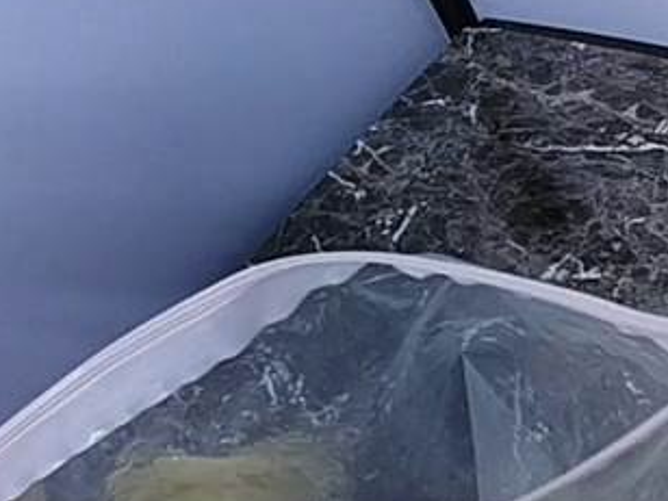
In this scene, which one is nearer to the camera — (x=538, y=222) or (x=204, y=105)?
(x=538, y=222)

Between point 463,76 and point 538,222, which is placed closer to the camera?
point 538,222

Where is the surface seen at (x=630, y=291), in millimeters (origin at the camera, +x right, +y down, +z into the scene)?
(197, 28, 467)

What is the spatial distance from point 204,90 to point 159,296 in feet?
0.644

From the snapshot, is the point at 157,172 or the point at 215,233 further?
the point at 215,233

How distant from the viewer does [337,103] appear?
75.5 cm

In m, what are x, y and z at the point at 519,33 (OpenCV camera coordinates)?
(0.184, -0.220, 0.711)

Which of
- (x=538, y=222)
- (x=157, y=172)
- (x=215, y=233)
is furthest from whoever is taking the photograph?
(x=215, y=233)

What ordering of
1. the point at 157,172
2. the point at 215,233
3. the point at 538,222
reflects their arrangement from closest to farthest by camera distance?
the point at 538,222
the point at 157,172
the point at 215,233

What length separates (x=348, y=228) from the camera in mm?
652

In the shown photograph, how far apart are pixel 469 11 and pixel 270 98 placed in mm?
261

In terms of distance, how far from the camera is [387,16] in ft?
2.502

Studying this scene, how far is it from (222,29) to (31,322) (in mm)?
313

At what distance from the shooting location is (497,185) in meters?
0.594

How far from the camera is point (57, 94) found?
1.915ft

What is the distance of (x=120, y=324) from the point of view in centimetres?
67.5

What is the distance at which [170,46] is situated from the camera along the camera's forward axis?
2.073 ft

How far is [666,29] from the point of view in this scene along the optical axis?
0.599m

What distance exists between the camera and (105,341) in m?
0.670

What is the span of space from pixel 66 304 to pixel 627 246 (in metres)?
0.471

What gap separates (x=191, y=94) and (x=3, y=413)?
338 millimetres

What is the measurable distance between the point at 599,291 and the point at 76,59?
45.1cm

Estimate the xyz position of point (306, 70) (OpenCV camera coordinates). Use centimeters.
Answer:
(-2.8, -17.8, 72.3)
